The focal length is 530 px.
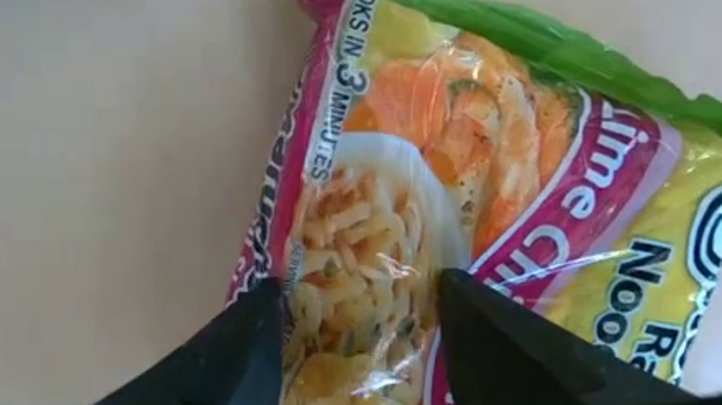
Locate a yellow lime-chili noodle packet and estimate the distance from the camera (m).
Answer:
(484, 236), 0.106 m

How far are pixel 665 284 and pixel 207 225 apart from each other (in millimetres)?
96

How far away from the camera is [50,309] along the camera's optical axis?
111 mm

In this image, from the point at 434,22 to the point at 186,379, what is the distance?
0.248 ft

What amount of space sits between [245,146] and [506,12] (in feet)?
0.194

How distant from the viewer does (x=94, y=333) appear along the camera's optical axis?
114 millimetres

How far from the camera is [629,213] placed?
0.111 metres

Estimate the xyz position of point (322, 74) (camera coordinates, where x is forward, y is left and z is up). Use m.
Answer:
(0.098, 0.007, 0.023)

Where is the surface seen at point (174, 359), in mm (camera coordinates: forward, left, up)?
(69, 25, -21)

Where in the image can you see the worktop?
[27,171]

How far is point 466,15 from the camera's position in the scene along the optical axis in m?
0.107

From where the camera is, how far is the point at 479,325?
0.277 ft

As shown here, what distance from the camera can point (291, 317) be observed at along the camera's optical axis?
0.094m

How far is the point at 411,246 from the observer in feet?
0.322

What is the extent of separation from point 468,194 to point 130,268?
7.4cm

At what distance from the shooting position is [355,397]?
9.5 cm
